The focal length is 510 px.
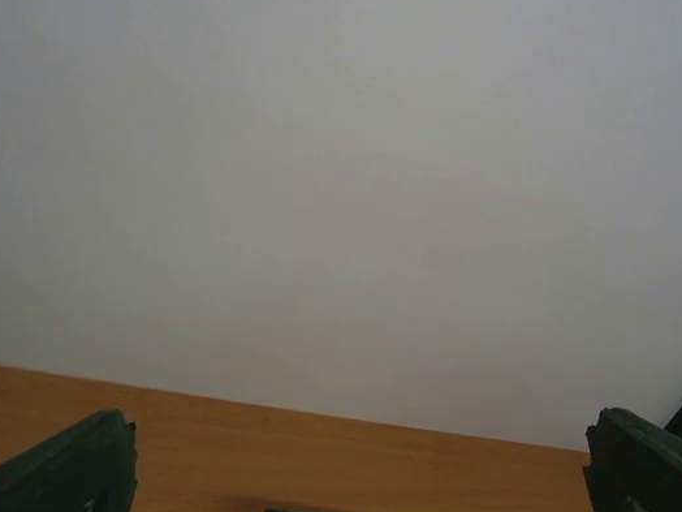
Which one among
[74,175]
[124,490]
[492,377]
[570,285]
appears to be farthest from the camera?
[492,377]

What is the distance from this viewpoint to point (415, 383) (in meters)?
0.761

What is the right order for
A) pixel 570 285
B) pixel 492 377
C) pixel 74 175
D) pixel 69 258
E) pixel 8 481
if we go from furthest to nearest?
1. pixel 492 377
2. pixel 570 285
3. pixel 69 258
4. pixel 74 175
5. pixel 8 481

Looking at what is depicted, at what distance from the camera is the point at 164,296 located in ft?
2.054

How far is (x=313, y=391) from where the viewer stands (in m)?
0.735

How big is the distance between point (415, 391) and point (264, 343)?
0.813ft

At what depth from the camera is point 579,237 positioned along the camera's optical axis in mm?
688

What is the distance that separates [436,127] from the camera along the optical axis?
58.1cm

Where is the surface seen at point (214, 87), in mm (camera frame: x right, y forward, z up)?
(-130, 523, 172)

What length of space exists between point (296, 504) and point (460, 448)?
0.306 m

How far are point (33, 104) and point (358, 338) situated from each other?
465 mm

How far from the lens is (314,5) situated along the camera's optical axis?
50.2cm

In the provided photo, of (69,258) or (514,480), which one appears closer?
(69,258)

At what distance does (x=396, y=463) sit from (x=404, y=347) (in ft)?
0.528

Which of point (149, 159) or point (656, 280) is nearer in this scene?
point (149, 159)

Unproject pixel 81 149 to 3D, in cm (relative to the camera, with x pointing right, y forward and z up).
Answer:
(-27.0, 53.1, 11.1)

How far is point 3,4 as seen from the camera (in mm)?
461

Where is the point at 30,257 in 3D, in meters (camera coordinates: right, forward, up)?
(-0.351, 0.577, -0.001)

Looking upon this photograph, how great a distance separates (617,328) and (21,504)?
2.823ft

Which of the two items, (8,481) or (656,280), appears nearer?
(8,481)

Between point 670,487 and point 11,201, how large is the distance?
0.625 meters

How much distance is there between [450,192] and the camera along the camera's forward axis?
623 mm

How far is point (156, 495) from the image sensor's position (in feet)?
1.764
